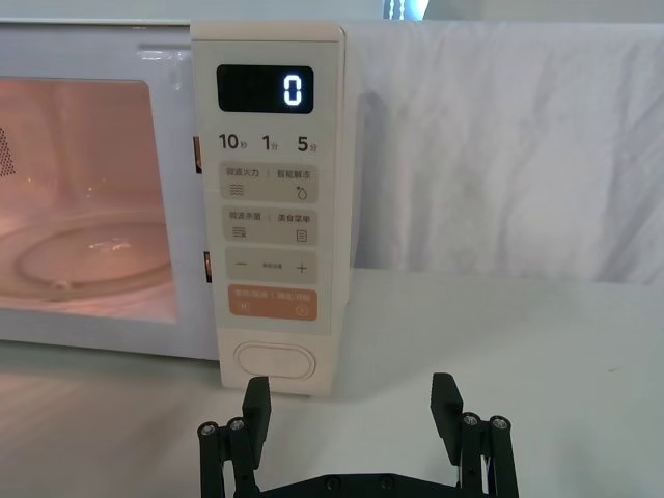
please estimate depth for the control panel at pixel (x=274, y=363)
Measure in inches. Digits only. 11.3
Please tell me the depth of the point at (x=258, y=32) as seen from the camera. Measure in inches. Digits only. 8.3
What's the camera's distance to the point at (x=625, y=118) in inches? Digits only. 20.2
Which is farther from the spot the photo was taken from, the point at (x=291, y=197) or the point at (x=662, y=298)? point at (x=662, y=298)
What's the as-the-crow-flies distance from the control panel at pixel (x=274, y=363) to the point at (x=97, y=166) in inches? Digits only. 12.2
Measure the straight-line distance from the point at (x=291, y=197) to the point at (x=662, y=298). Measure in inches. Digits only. 19.1
